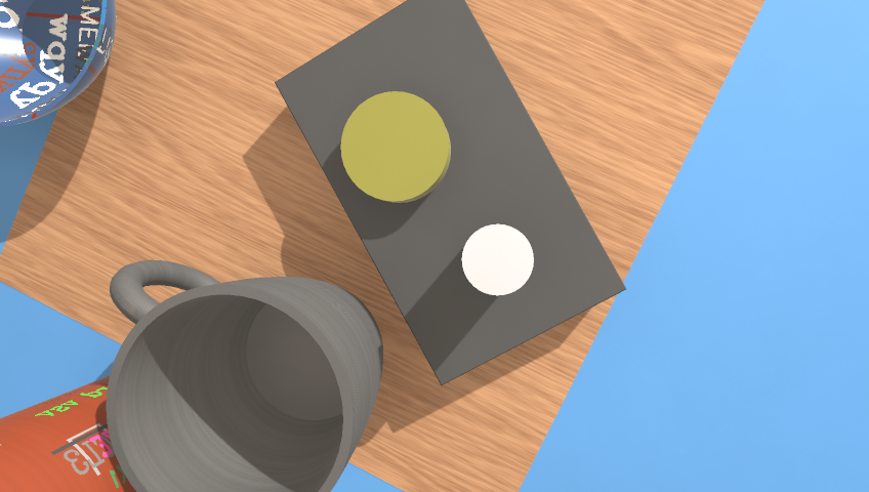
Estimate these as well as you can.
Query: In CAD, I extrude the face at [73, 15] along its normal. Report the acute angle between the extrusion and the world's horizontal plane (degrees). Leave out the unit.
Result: 90
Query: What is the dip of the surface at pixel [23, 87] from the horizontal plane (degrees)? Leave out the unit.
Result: 50
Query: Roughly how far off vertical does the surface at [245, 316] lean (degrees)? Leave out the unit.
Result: 10
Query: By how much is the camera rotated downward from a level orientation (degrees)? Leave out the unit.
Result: 84
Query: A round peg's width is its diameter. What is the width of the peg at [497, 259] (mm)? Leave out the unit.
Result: 24
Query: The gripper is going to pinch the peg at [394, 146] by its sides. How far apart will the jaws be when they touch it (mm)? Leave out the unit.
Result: 42
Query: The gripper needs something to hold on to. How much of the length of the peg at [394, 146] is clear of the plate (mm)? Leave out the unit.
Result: 12
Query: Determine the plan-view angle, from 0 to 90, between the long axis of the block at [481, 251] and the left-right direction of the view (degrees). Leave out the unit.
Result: 61
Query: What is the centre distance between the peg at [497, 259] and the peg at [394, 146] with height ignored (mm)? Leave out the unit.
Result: 57
